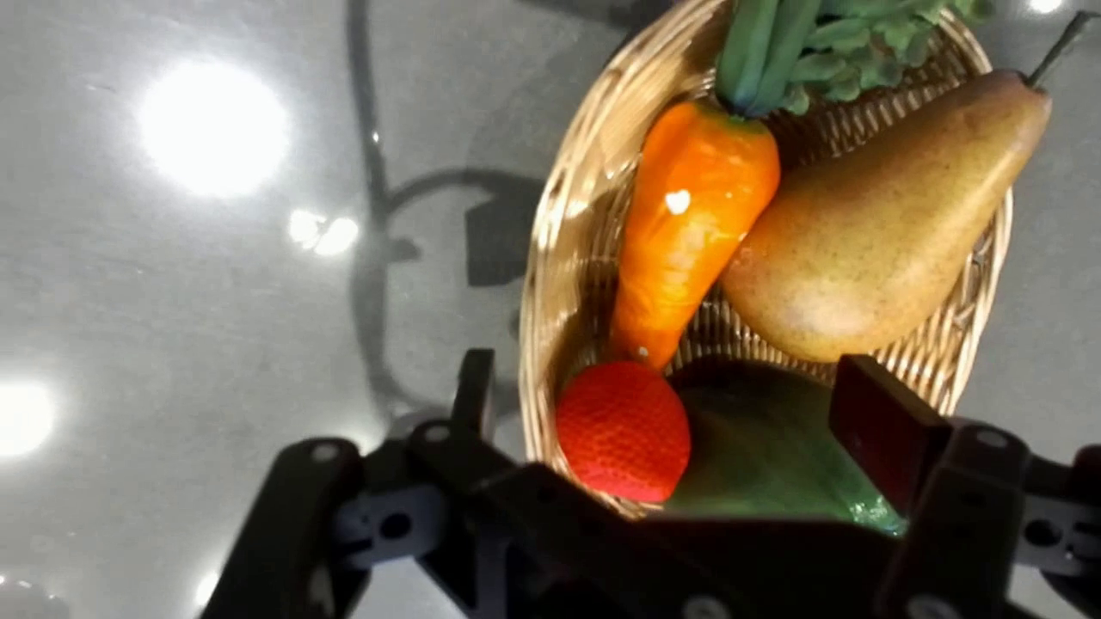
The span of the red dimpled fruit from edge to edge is 4.2 cm.
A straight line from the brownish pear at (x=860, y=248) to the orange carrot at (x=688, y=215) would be 5.2 cm long.
